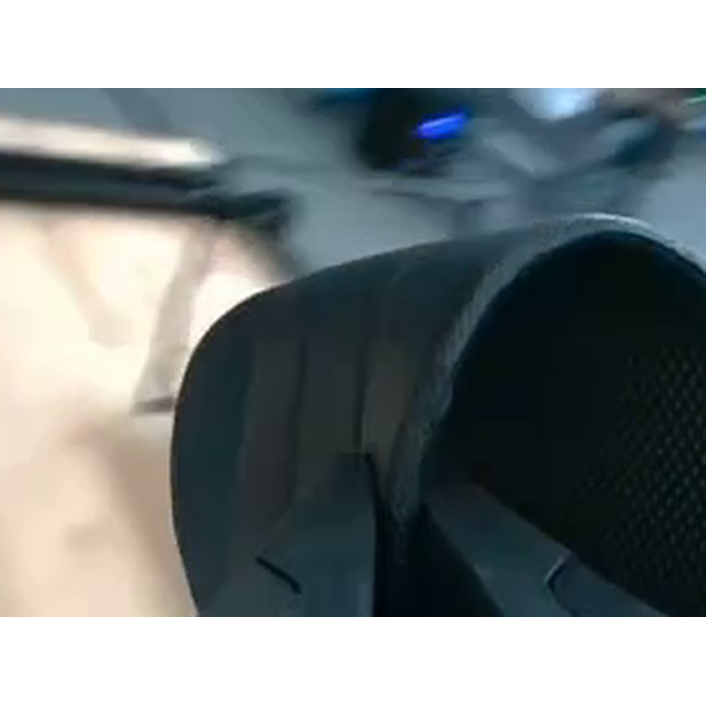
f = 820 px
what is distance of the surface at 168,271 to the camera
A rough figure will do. ~0.7 m.
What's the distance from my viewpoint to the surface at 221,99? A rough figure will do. ~4.1 m.
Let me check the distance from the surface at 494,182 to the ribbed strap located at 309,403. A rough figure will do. ~4.0 m.
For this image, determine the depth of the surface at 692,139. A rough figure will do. ~3.7 m.
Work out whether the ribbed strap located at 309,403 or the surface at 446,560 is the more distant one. The ribbed strap located at 309,403.
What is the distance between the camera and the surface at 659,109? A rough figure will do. ~3.5 m.
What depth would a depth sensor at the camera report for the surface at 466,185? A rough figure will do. ~4.0 m.
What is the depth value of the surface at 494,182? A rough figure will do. ~3.9 m.
